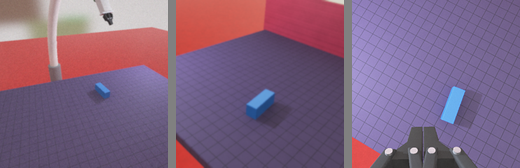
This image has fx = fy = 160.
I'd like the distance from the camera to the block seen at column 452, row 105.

approximately 41.5 centimetres

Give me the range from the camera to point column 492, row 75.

approximately 47.3 centimetres

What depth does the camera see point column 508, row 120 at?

approximately 45.7 centimetres

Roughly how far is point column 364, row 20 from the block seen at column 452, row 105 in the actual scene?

approximately 37.2 centimetres

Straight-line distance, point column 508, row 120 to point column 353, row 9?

approximately 57.3 centimetres

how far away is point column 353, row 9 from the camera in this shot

approximately 47.5 centimetres

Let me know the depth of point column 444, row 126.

approximately 44.2 centimetres

